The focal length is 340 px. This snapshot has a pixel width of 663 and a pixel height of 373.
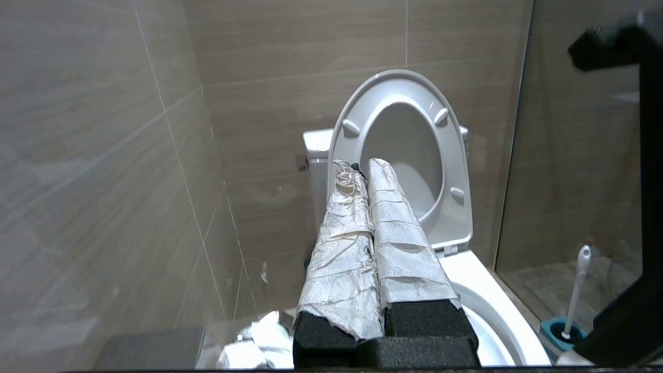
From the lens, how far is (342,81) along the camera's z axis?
40.32 inches

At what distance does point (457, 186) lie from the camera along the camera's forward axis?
2.836 feet

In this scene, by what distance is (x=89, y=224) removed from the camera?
14.71 inches

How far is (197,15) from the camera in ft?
2.93

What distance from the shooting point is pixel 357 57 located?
1.00 meters

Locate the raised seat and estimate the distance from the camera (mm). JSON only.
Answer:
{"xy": [403, 155], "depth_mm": 843}

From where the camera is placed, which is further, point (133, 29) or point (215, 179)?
point (215, 179)

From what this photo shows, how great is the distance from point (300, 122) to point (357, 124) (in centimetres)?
32.7

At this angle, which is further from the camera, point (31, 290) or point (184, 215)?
point (184, 215)

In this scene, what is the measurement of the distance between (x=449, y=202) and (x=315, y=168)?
0.36 m

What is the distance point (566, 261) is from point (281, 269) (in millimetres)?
957

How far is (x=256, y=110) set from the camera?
1.02 m

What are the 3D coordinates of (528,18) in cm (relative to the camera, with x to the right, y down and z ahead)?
(60.7, -52.8, 102.2)

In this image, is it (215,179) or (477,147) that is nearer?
(215,179)

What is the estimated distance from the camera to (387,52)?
100.5 centimetres

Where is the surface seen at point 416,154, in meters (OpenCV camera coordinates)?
(0.215, -0.090, 0.847)

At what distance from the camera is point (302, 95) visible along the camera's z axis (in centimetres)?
102.6

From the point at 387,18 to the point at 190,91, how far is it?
0.58m
